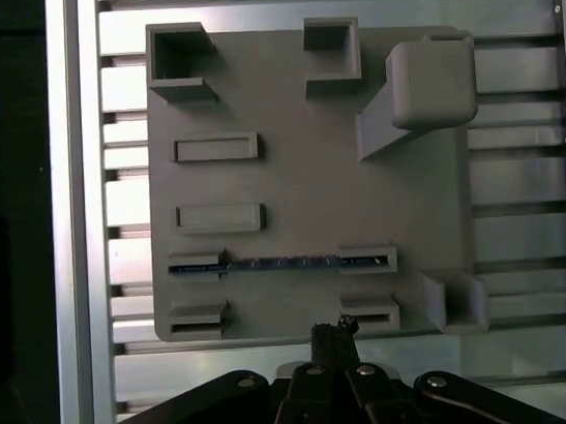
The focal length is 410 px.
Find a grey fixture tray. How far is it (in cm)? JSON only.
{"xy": [281, 233], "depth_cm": 27.5}
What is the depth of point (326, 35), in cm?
25.6
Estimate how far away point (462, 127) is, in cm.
28.2
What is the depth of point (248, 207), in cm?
26.5
